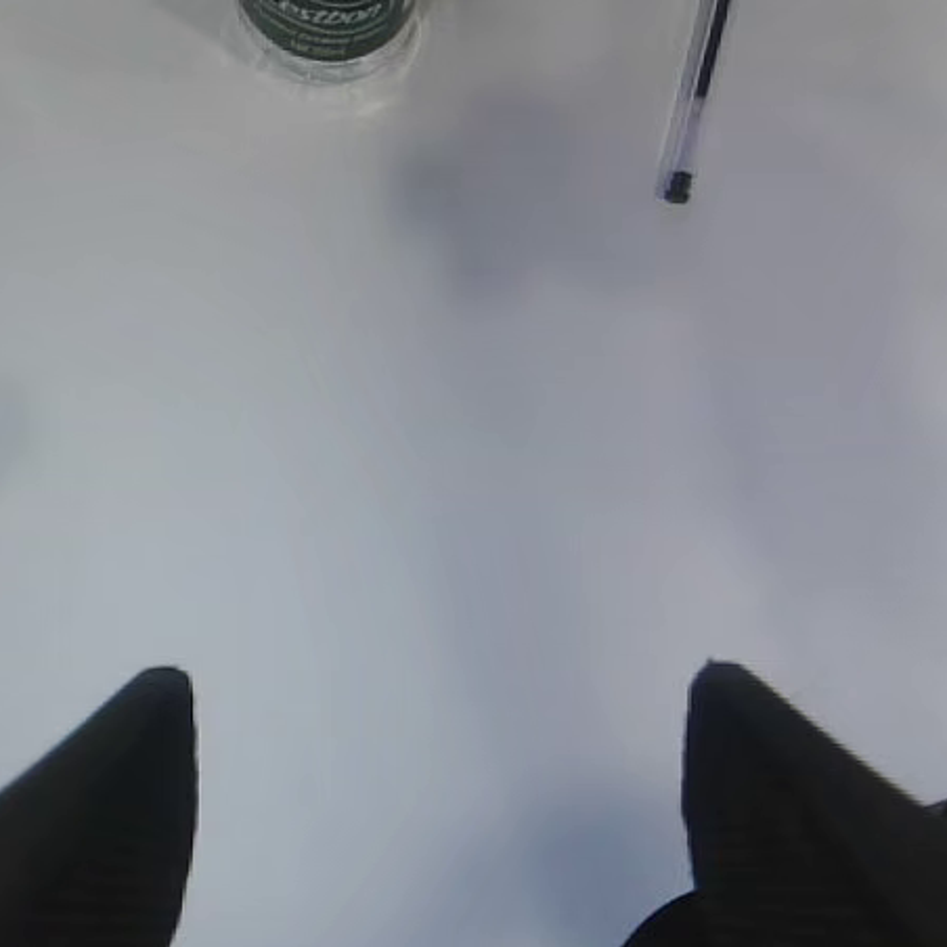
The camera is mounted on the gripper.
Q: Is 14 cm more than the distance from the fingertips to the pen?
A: no
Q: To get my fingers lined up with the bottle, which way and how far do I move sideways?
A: left: 3.4 cm
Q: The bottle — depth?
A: approx. 31.0 cm
